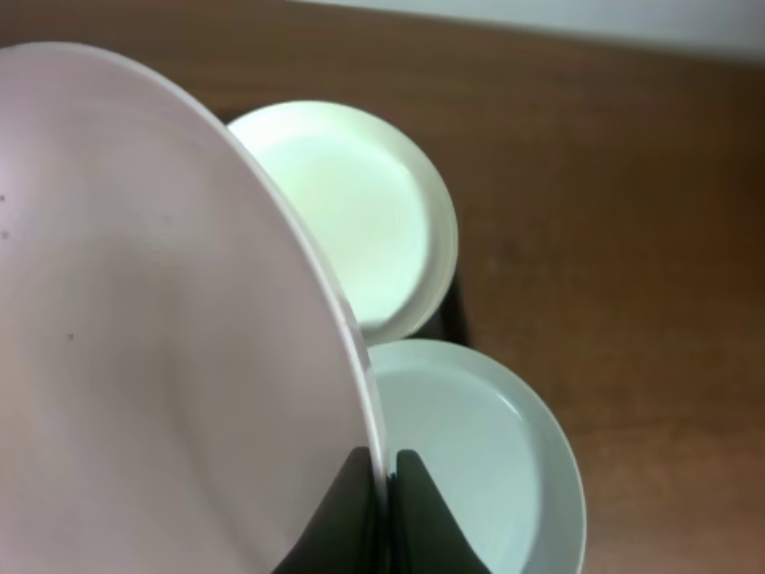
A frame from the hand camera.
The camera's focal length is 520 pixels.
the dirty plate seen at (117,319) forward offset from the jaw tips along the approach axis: 3 centimetres
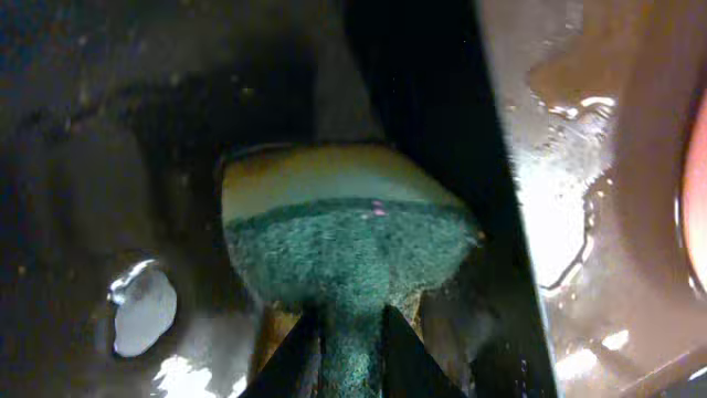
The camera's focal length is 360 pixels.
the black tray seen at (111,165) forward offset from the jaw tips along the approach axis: 1 centimetre
